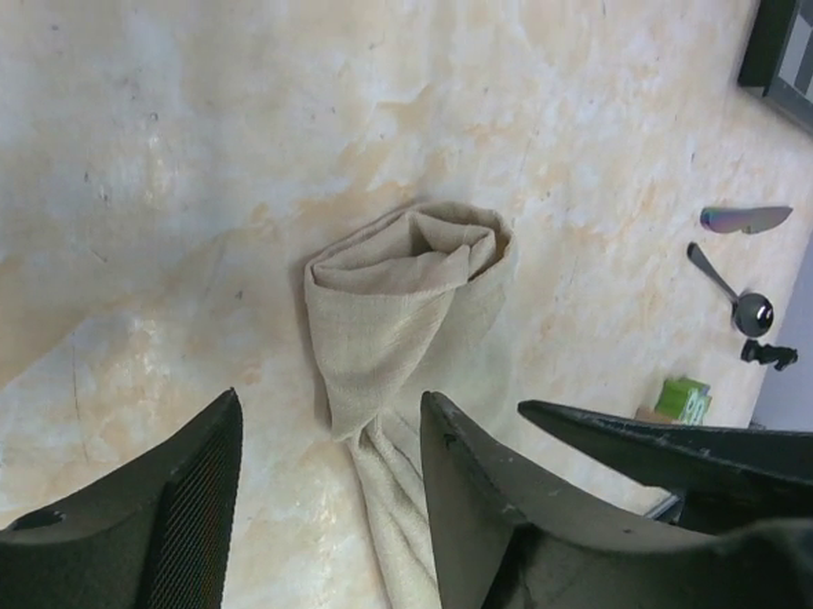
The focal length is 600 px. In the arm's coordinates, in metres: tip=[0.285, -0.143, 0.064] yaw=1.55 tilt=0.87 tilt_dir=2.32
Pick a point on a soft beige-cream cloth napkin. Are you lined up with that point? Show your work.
Soft beige-cream cloth napkin: at (409, 283)
Going straight down, the gripper lands at: (225, 353)
Offset right in the picture ≈ 0.051 m
Offset up in the picture ≈ 0.020 m
Picture right, in the arm's axes = (cos(yaw), sin(yaw)) = (cos(1.55), sin(1.55)) = (0.021, 1.000)
Picture up, in the arm's axes = (-sin(yaw), cos(yaw)) = (-1.000, 0.021)
Move = offset right × picture right + offset up × picture up = 0.051 × (0.021, 1.000) + 0.020 × (-1.000, 0.021) = (-0.019, 0.051) m
New position = tip + move = (0.285, -0.143) + (-0.019, 0.051) = (0.266, -0.092) m
Distance to move = √((-0.019)² + 0.051²) = 0.054 m
Lined up (within 0.02 m)? 0.054 ≥ 0.02, so no
